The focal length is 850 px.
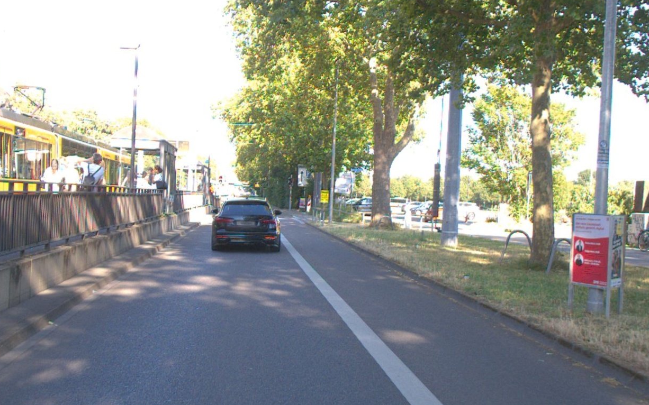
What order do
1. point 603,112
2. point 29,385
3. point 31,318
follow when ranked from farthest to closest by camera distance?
1. point 603,112
2. point 31,318
3. point 29,385

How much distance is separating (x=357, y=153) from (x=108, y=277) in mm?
48351

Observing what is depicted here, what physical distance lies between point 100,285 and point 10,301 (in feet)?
11.4

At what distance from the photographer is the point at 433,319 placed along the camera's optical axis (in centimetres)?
1082

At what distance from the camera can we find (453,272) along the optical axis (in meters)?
15.6

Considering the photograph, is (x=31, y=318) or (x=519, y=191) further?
(x=519, y=191)

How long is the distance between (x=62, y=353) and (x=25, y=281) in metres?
2.82

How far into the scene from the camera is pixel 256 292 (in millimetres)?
13080

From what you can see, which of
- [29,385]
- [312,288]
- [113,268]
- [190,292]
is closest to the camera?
[29,385]

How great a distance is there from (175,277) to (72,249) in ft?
7.96

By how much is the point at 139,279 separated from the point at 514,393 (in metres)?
8.87

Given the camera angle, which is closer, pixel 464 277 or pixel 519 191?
pixel 464 277

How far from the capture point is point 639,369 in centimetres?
747

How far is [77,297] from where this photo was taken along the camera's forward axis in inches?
451

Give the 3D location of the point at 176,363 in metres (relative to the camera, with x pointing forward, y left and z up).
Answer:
(7.64, 1.33, -1.39)

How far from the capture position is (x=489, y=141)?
6182 cm

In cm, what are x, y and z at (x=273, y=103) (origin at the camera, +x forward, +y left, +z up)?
(7798, 463, 859)

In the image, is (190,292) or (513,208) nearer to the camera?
(190,292)

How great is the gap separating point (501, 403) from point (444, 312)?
5024 millimetres

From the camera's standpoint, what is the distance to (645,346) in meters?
8.42

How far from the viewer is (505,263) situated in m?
19.1

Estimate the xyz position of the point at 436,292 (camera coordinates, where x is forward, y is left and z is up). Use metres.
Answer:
(13.90, -1.80, -1.38)

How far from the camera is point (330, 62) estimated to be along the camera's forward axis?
39473 millimetres
